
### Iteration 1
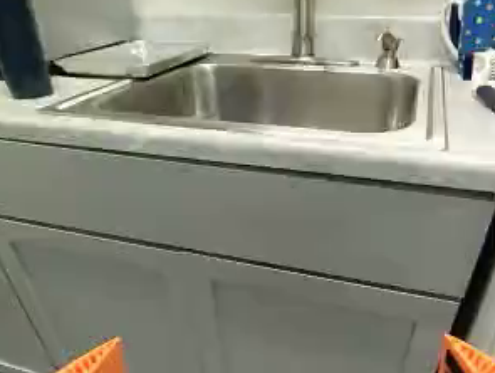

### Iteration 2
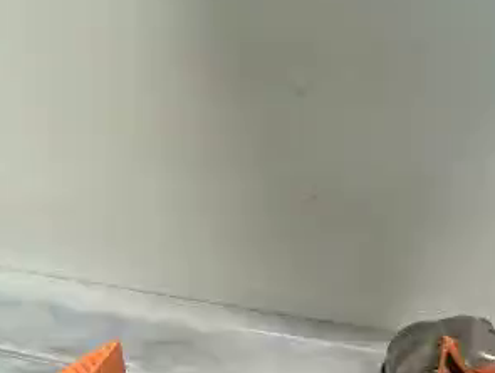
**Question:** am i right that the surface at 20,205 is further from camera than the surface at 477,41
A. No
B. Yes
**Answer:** B

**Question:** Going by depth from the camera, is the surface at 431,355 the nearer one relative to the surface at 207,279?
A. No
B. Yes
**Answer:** B

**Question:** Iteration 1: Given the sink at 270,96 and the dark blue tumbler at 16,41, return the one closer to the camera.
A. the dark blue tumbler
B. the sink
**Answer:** A

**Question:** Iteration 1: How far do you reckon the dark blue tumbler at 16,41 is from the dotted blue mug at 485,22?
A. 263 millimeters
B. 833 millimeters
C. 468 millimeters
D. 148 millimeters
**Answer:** B

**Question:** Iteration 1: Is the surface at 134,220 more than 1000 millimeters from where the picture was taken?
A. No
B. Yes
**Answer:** A

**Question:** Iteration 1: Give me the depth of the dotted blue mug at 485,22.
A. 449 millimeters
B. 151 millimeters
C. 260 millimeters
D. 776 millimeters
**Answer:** D

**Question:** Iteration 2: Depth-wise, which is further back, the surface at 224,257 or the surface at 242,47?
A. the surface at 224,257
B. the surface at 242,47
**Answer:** A

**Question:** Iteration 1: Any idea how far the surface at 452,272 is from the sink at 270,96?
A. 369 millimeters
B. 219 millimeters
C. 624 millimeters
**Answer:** C

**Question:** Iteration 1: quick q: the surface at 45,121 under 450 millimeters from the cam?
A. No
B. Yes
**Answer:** A

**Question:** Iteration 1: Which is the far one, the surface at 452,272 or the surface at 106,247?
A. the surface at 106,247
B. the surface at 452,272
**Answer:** A

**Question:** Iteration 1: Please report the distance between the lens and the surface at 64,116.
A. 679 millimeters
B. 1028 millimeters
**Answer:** A

